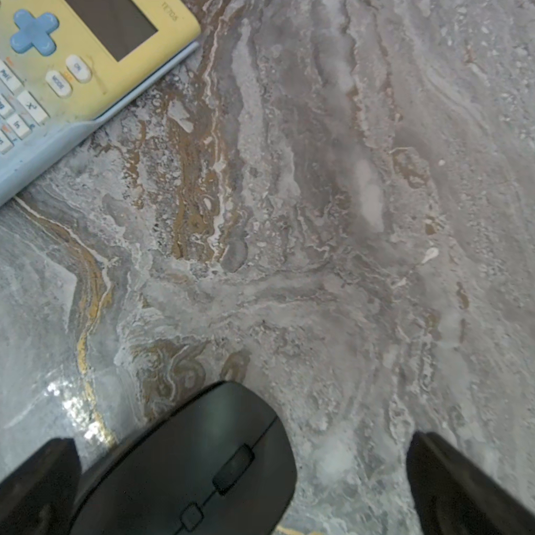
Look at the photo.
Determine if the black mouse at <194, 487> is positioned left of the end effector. yes
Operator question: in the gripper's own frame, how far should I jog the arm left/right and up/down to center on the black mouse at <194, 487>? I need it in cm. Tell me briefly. The gripper should go 1.7 cm left and 3.8 cm down.
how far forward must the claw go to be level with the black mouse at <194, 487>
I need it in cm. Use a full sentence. Along the tool axis, the black mouse at <194, 487> sits beyond the tool tip by 1.2 cm.
